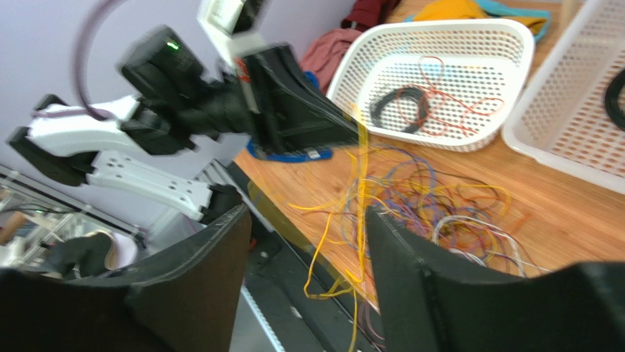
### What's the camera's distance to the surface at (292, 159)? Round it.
approximately 30 inches

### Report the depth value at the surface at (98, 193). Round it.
approximately 30 inches

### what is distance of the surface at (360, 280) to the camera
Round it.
approximately 21 inches

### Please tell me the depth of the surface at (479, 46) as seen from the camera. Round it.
approximately 23 inches

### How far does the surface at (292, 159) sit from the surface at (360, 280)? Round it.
approximately 13 inches

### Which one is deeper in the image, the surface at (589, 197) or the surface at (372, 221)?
the surface at (589, 197)

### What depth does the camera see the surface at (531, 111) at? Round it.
approximately 18 inches

